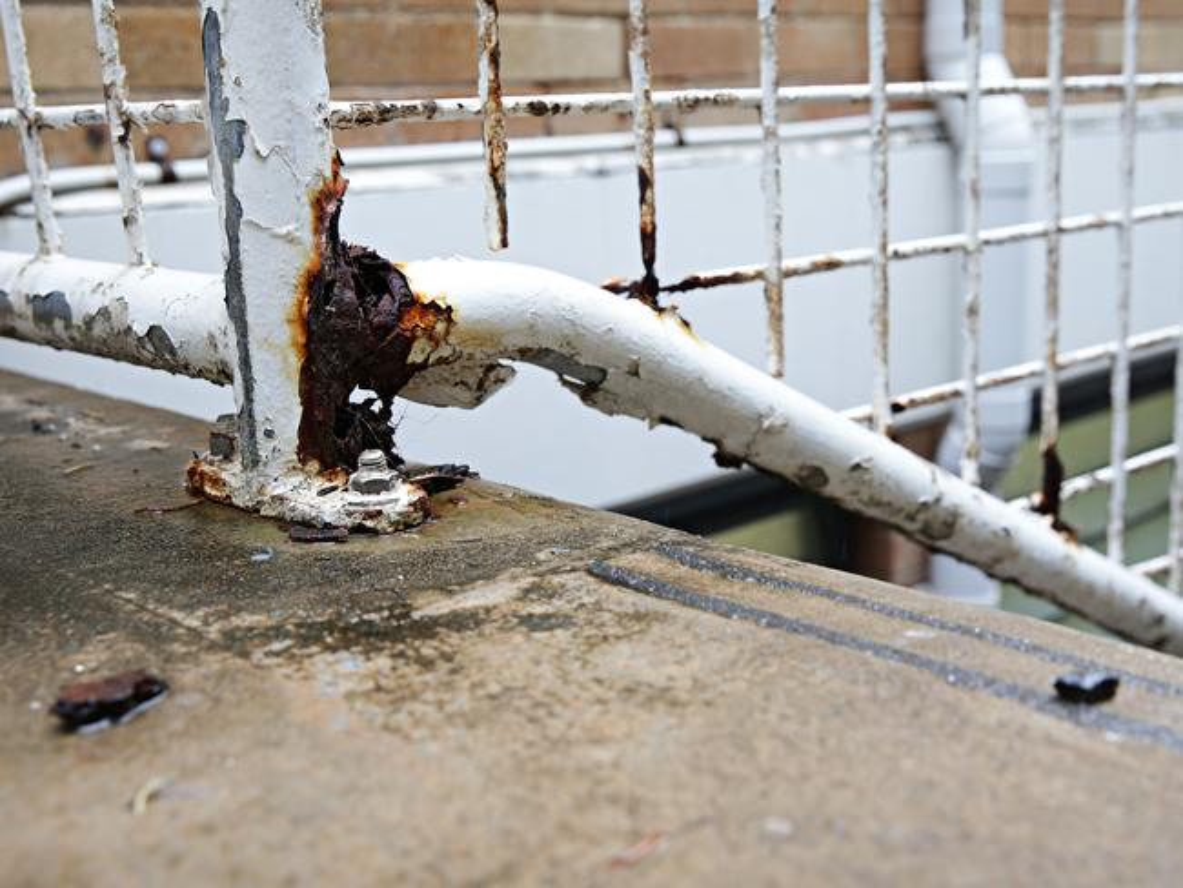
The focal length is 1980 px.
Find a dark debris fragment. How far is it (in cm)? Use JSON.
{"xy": [106, 701], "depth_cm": 67.3}
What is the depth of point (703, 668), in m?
0.698
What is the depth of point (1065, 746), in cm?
64.8
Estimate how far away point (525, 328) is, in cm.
87.7
